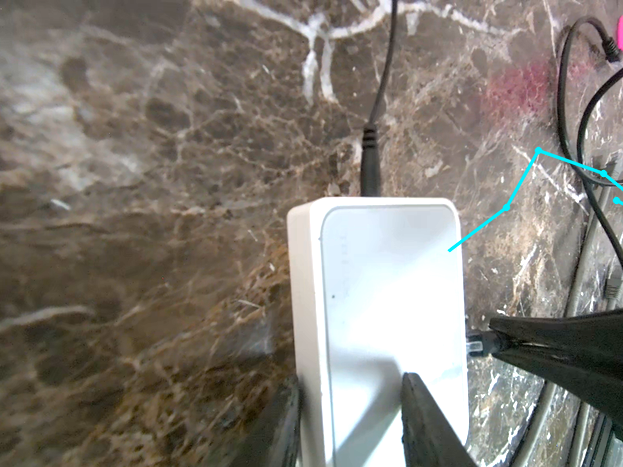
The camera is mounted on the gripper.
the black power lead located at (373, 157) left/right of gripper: Right.
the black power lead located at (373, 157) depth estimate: 11.3 cm.
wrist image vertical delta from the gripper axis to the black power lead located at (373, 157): 6.6 cm up.
